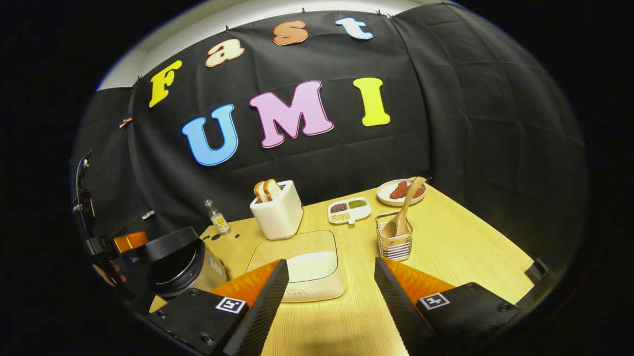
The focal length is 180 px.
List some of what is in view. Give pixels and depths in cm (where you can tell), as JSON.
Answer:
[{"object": "white toaster", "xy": [277, 208], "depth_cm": 54.8}, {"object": "wooden spoon", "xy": [403, 209], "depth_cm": 37.1}, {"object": "small bottle", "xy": [216, 218], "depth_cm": 68.0}, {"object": "shallow white rice box", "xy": [311, 273], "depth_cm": 37.4}, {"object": "wooden table", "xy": [458, 251], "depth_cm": 28.4}, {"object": "cooker", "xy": [183, 264]}]

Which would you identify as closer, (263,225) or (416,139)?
(263,225)

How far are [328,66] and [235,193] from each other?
899 millimetres

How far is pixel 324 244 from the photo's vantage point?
17.10 inches

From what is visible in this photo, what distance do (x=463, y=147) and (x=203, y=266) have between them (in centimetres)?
125.9

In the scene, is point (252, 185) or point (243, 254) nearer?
point (243, 254)

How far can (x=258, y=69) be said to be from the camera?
694 mm

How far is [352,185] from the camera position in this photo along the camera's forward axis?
3.020 feet

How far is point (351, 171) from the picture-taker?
2.956ft

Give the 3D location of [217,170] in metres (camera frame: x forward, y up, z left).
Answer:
(0.796, 0.047, 0.513)

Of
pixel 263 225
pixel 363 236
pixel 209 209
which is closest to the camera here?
pixel 363 236

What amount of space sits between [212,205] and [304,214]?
1.405ft

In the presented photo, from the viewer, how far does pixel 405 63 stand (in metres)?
0.791

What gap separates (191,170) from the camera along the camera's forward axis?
77.4 centimetres

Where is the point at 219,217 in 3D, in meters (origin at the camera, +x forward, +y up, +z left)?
(0.688, -0.197, 0.445)

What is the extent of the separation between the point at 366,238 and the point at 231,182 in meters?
0.705

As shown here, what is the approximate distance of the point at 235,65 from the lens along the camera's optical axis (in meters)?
0.670

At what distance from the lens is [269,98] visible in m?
0.746
